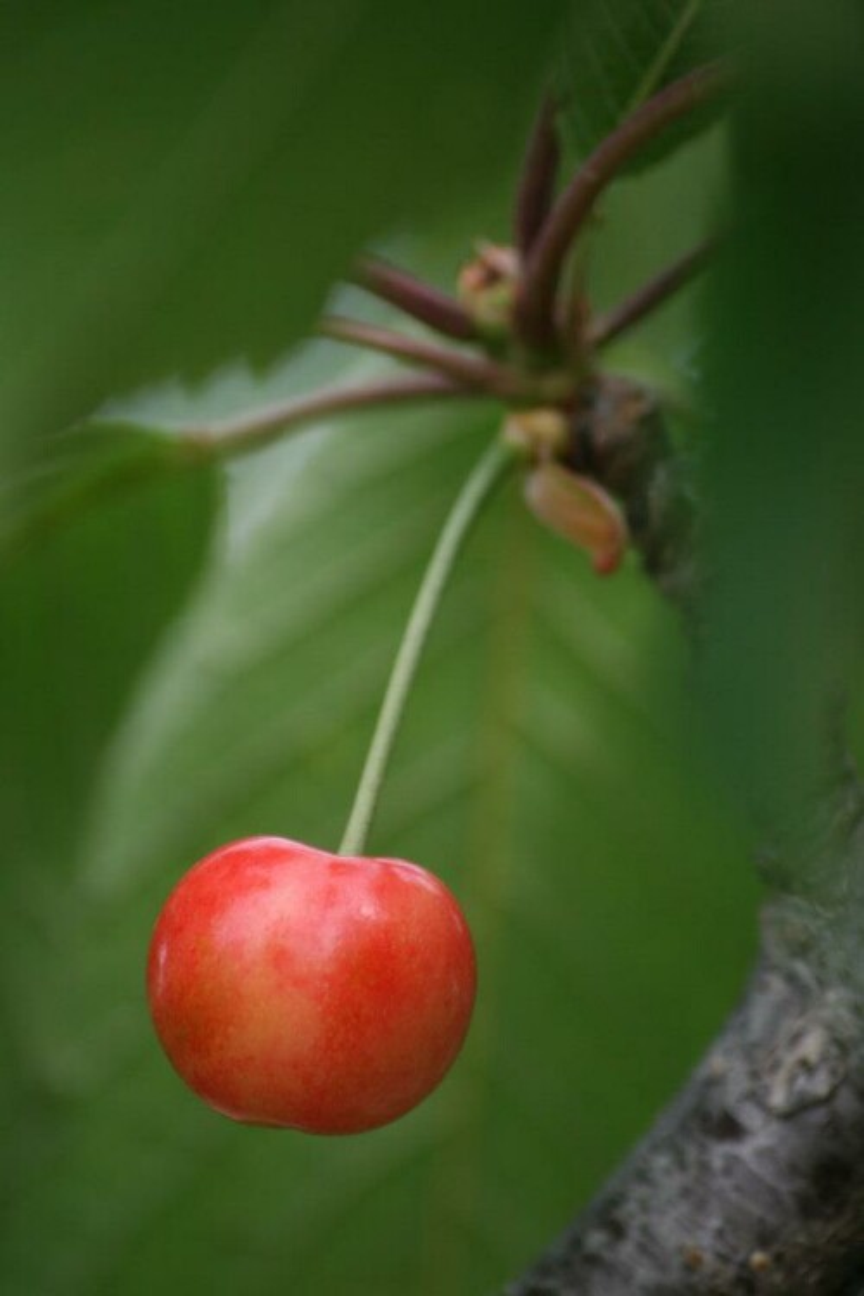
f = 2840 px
### I'd like the distance from the camera to the cherry stem located at (419, 635).
approx. 19.9 centimetres

### Hey, how wide's the red cherry located at (310, 985)?
approx. 2.0 centimetres

### What would a ruler say the cherry stem located at (419, 635) is, lengthwise?
approx. 3.2 centimetres

### What's the camera's distance to the bud located at (578, 514)?
approx. 22.1 centimetres

